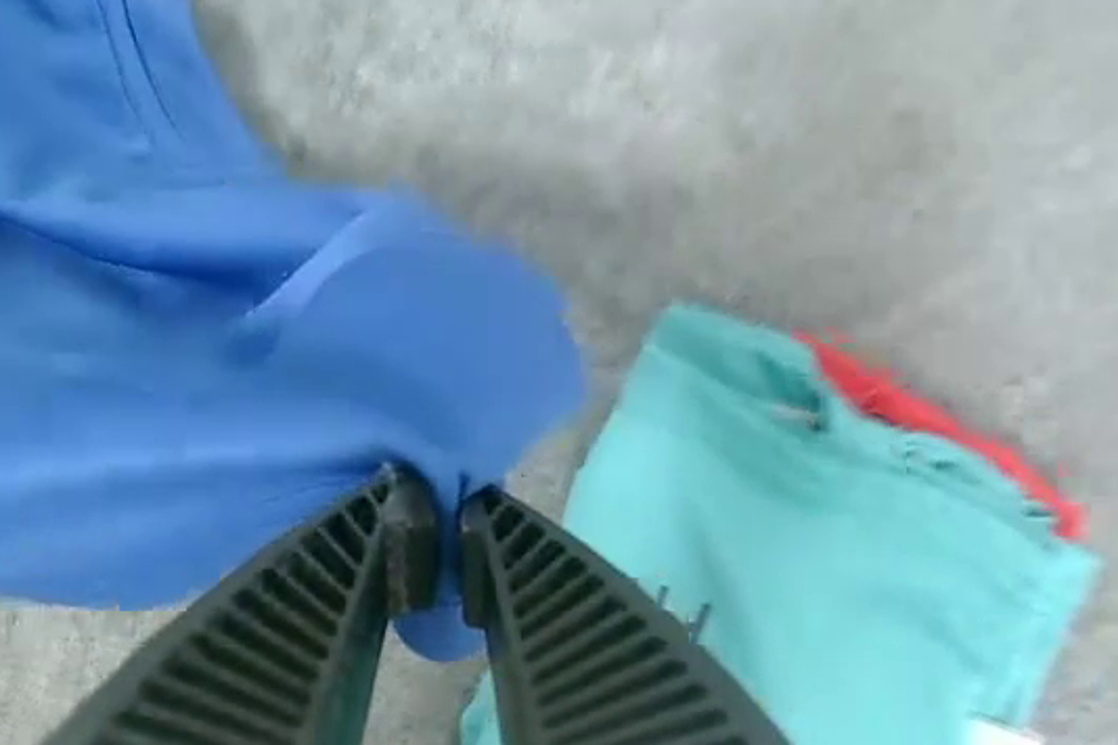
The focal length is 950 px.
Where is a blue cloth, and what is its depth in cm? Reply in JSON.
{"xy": [890, 595], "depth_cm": 28.0}
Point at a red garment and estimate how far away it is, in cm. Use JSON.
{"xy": [871, 390], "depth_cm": 31.4}
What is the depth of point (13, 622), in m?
0.274
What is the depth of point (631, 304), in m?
0.314
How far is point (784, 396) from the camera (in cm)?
28.3
